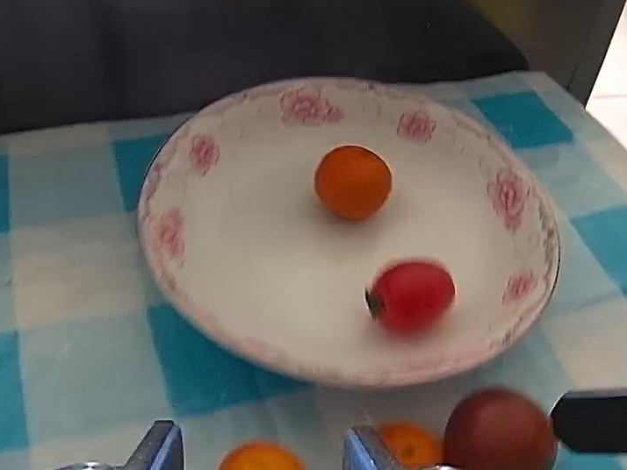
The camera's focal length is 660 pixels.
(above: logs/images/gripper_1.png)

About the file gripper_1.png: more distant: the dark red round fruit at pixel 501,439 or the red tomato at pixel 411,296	The red tomato
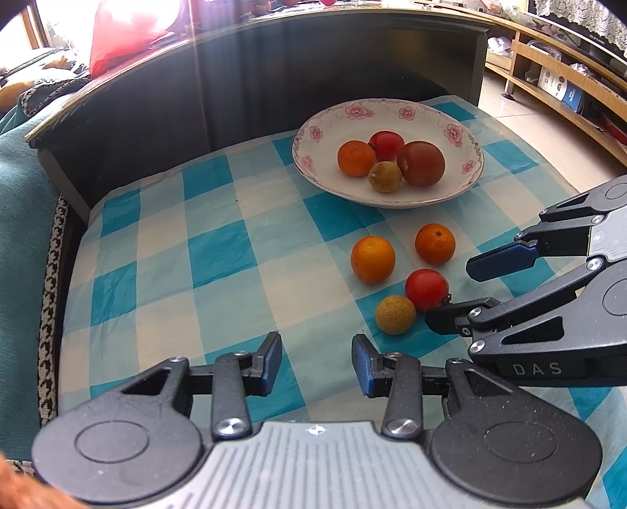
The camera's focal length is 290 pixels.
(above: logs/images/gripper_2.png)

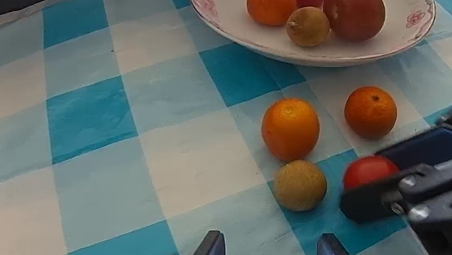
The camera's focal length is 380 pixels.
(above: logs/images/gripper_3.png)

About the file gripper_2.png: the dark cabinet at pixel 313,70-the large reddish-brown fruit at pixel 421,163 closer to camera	The large reddish-brown fruit
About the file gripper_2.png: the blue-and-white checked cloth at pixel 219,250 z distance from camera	23.5 centimeters
